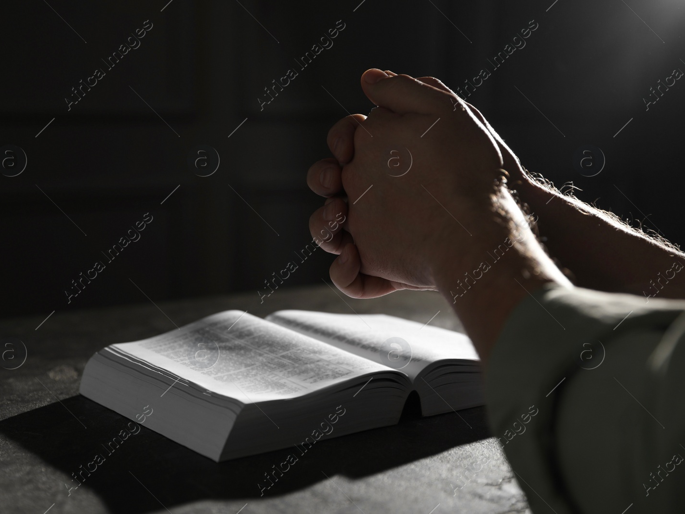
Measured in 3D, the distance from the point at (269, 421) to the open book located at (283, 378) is 5.4 centimeters.
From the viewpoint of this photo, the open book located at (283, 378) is 66.7 centimeters away.
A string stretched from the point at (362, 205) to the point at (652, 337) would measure 31.3 centimeters.
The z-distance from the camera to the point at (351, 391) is 64.7 centimeters.
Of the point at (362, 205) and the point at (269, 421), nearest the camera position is the point at (269, 421).
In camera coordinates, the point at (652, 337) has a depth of 45.0 centimeters.
